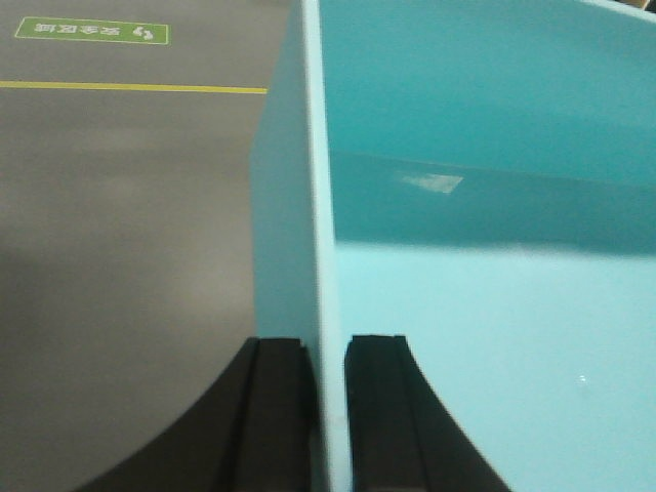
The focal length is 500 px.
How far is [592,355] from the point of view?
0.244 meters

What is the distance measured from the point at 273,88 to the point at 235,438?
17.7cm

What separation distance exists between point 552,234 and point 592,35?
99mm

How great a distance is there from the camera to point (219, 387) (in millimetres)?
97

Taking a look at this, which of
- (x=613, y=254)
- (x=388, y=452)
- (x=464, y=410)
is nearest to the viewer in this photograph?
(x=388, y=452)

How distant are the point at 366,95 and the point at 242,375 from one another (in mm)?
175

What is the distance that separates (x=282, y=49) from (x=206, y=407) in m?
0.157

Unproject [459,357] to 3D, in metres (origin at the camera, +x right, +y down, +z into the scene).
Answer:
(0.065, 0.061, 0.233)

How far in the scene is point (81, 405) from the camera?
115.0cm

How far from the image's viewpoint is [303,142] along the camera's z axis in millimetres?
145

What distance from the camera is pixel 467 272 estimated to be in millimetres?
245

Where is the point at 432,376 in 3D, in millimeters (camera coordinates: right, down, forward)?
(51, 68, 227)

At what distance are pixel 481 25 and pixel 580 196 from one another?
120mm

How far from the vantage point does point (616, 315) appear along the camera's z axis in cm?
25.6

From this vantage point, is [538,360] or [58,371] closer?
[538,360]

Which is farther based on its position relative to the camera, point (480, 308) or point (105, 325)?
point (105, 325)

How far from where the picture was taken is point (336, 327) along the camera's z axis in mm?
117

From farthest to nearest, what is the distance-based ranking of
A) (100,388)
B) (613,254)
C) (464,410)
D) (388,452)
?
(100,388), (613,254), (464,410), (388,452)

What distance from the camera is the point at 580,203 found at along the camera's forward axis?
0.286 metres

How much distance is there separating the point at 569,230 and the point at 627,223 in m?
0.044

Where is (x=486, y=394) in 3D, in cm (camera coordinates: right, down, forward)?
(7.6, 7.6, 22.9)

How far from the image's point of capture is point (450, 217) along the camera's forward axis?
0.254 m
